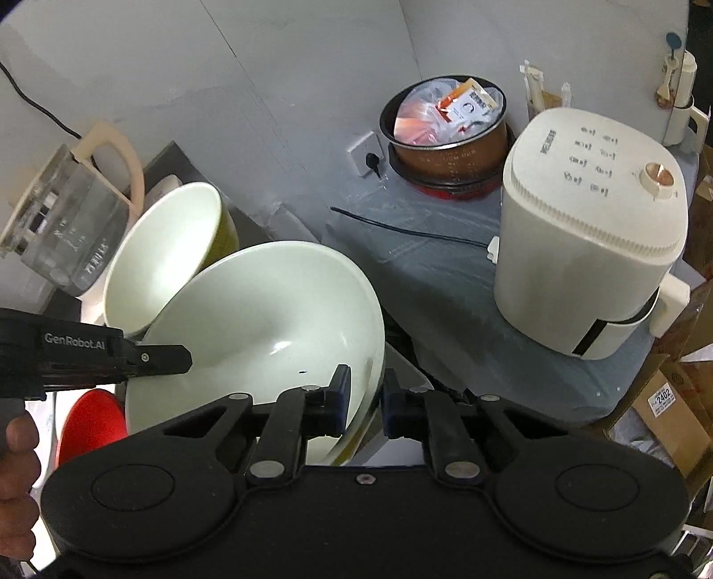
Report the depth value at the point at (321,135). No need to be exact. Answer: I'd say 62 centimeters.
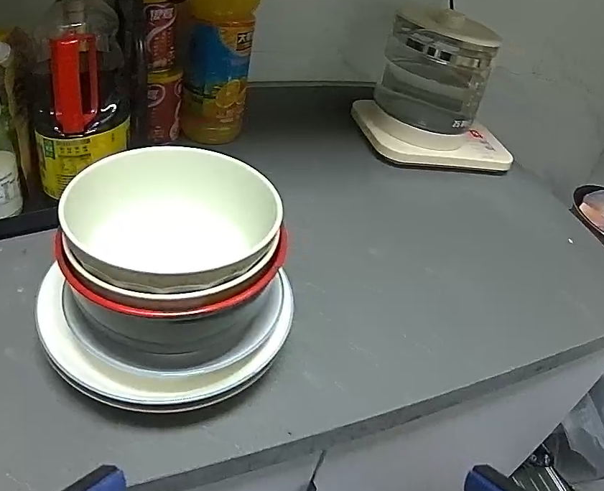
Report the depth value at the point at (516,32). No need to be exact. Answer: I'd say 87 centimeters.
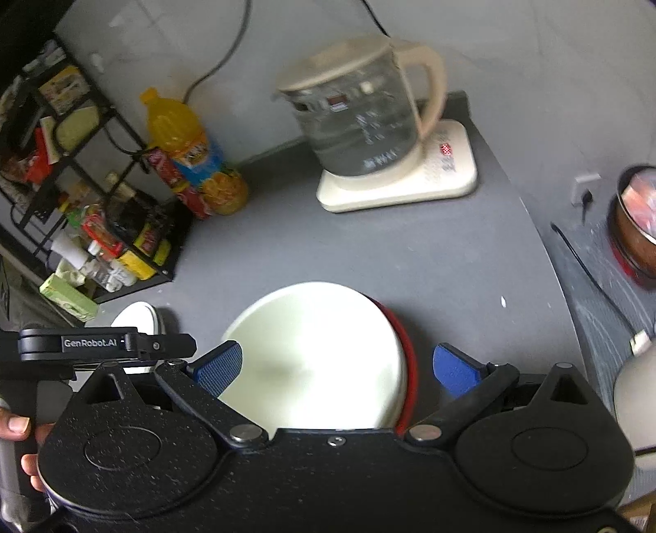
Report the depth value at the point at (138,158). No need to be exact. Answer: I'd say 47 centimeters.
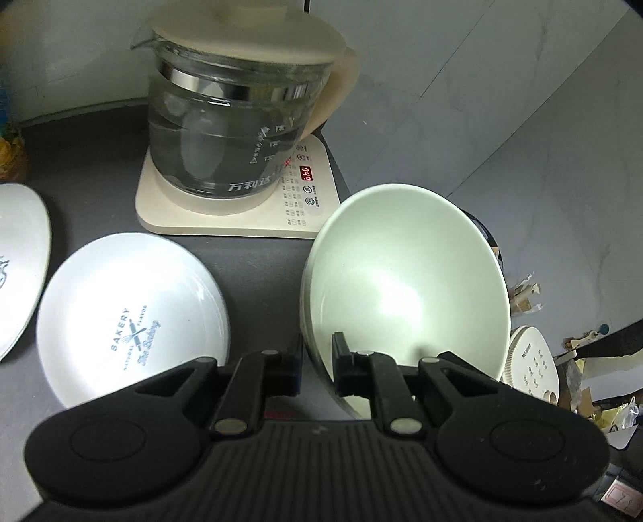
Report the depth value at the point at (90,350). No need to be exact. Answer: I'd say 19 centimeters.
